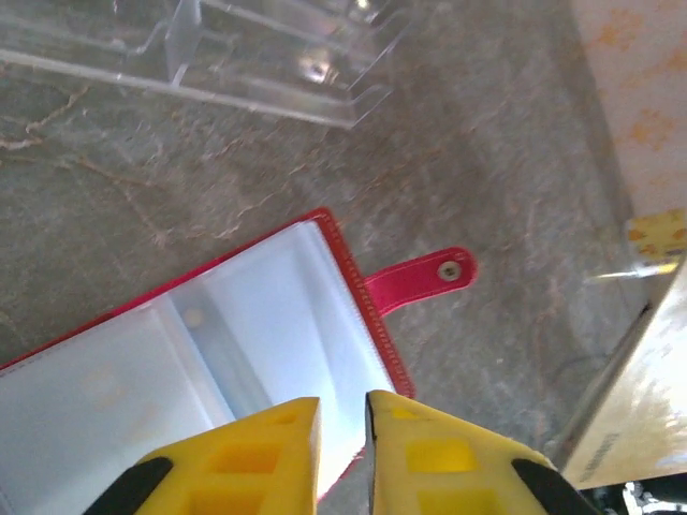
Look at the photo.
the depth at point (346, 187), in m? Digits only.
0.217
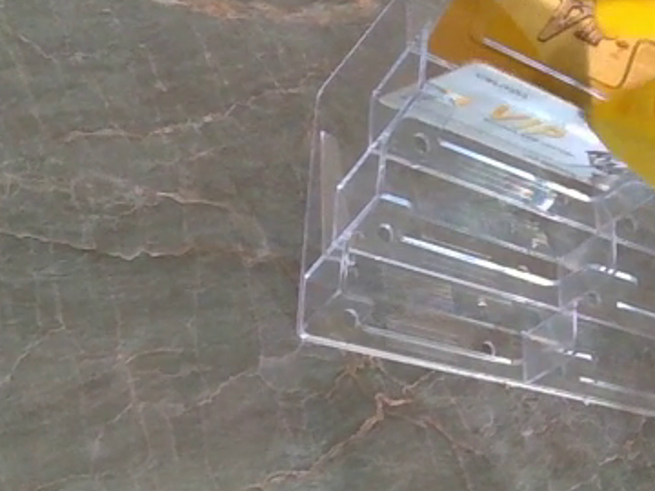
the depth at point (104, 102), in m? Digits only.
0.245
